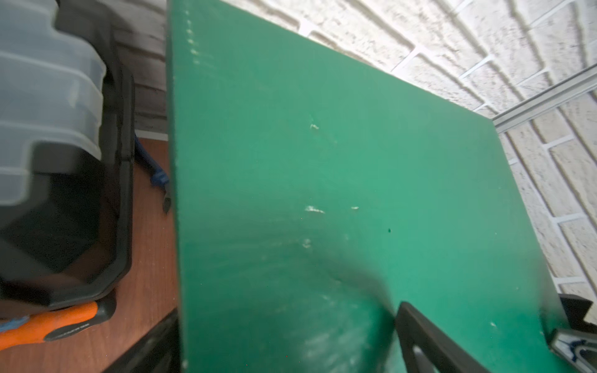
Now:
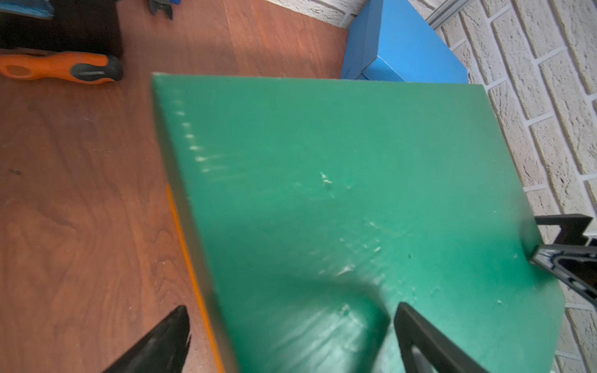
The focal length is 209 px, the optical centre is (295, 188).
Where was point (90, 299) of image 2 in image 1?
out of view
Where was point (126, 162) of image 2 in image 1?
out of view
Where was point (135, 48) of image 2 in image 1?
[137, 257]
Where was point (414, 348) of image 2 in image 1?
on the gripper
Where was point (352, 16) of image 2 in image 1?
hidden
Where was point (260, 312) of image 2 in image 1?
moved
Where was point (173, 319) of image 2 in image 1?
on the gripper
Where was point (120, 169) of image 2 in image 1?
out of view
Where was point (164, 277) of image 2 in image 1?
out of view
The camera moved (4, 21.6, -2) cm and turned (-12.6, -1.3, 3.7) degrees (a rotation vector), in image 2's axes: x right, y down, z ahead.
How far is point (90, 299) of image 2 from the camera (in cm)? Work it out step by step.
Same point in image 1: out of view, so can't triangulate
Depth by eye ≈ 21.8 cm
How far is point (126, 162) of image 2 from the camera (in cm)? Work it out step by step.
Same point in image 1: out of view, so can't triangulate
Depth by eye ≈ 25.7 cm
